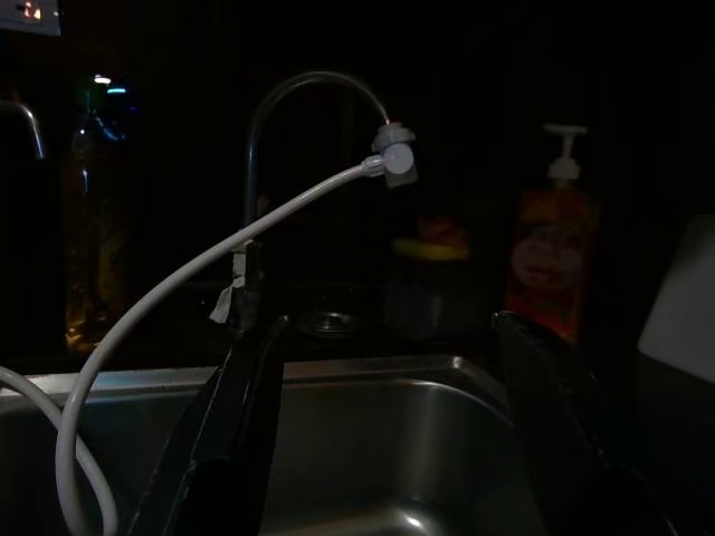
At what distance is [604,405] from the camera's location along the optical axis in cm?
7.2

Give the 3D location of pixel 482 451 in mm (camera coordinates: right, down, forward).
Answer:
(134, 207, 470)

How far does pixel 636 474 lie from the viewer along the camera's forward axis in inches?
2.42

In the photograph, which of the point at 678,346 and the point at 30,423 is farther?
the point at 678,346

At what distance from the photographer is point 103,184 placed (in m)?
0.447

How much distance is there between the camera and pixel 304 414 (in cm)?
50.4

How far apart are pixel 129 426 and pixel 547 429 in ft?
1.547

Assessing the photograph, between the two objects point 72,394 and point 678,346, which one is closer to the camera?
point 72,394

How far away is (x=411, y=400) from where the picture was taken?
1.725 feet

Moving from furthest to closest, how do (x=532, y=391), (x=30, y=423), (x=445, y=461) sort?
1. (x=445, y=461)
2. (x=30, y=423)
3. (x=532, y=391)

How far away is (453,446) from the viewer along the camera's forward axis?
50.0 centimetres

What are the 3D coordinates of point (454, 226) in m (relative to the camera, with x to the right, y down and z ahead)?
(0.124, -0.035, 0.563)

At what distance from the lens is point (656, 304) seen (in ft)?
1.908

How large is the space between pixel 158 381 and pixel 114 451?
0.246 feet

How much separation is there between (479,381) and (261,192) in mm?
336

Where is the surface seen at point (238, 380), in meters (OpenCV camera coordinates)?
(-0.020, 0.022, 0.077)

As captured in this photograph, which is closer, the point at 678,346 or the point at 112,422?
the point at 112,422

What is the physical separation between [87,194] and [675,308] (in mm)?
680

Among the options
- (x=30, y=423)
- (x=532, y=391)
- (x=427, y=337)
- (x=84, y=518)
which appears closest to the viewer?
(x=532, y=391)

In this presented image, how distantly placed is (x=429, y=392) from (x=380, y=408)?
0.197ft

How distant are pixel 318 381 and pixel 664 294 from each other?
45.1cm

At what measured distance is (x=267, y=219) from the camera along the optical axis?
1.370 ft

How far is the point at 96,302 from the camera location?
46.8 cm
